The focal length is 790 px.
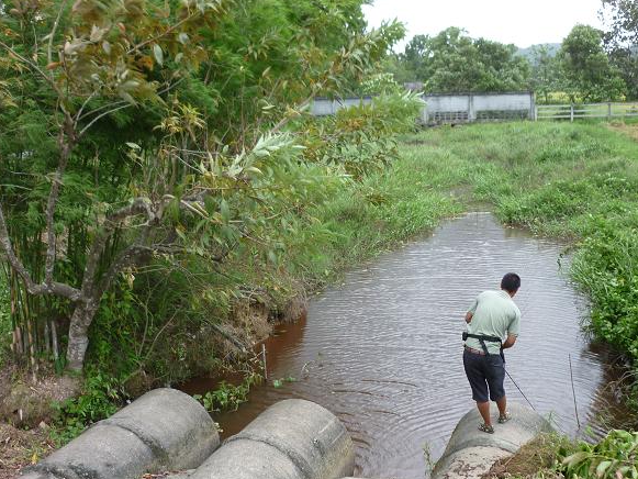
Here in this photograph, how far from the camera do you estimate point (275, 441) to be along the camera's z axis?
23.1 ft

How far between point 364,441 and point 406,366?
2195 mm

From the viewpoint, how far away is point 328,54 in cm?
964

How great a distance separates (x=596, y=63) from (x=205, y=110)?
1511 inches

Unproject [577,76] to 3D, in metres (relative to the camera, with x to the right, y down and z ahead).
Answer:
(14.25, -9.00, 43.48)

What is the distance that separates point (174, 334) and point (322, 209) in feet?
8.43

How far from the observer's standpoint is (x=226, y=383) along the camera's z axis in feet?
33.9

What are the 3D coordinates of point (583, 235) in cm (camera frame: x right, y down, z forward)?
(586, -9, 1736)

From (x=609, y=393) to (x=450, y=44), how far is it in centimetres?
4299

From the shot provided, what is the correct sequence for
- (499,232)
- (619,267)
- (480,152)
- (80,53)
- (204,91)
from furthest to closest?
(480,152)
(499,232)
(619,267)
(204,91)
(80,53)

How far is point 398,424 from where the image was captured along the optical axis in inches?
358

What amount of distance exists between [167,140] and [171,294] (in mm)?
2087

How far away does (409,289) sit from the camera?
1475cm

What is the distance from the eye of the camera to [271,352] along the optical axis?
11.9m

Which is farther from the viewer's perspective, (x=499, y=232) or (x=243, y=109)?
(x=499, y=232)

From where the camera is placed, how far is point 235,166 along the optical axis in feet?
22.0

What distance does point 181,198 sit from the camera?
7.48 meters

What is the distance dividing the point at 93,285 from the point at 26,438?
1.77m

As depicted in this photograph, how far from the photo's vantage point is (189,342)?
412 inches

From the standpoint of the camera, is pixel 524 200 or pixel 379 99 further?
pixel 524 200

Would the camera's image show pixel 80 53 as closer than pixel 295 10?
Yes

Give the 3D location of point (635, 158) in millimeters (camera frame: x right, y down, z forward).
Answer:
(9797, -2502, 24292)

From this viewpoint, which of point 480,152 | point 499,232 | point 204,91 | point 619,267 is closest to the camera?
point 204,91
